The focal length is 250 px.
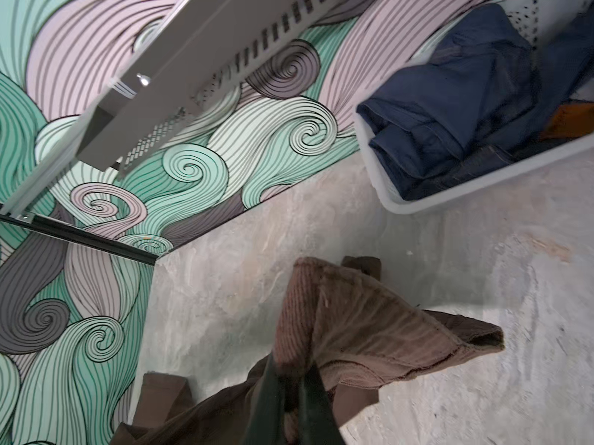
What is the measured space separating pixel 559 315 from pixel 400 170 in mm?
265

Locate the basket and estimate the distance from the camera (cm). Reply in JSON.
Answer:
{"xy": [502, 173], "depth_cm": 30.9}

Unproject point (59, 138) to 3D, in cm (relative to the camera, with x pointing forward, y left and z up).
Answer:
(48.6, 47.6, 15.7)

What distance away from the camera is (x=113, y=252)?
31.68 inches

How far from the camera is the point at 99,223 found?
2.383ft

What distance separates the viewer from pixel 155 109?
290 millimetres

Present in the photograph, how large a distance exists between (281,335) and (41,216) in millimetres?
908

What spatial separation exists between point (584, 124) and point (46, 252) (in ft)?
3.747

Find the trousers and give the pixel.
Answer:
[368, 327]

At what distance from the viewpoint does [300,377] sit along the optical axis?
0.078 metres

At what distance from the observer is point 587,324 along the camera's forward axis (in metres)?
0.301

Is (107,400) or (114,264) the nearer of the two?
(107,400)

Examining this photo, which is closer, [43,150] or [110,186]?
[43,150]

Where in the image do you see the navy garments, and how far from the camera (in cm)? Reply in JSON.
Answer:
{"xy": [464, 96], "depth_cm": 38.6}

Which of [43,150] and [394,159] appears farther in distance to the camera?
[43,150]

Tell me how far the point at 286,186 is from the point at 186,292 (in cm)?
41.2

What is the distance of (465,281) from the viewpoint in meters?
0.380

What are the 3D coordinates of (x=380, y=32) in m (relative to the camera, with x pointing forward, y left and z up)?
(0.408, -0.136, 0.291)

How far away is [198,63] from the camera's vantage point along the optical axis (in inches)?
10.06

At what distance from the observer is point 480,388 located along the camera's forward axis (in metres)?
0.330
